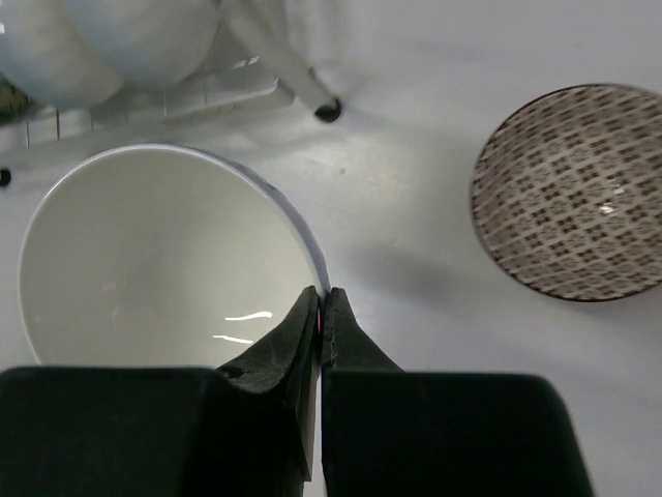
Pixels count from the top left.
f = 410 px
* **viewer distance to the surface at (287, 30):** 0.34 meters
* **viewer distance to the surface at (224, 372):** 0.08 meters
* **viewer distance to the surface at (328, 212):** 0.33 meters
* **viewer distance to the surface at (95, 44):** 0.24 meters
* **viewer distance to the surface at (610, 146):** 0.24 meters
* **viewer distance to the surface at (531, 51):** 0.29 meters
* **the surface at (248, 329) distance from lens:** 0.18 meters
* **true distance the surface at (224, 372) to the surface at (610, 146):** 0.26 meters
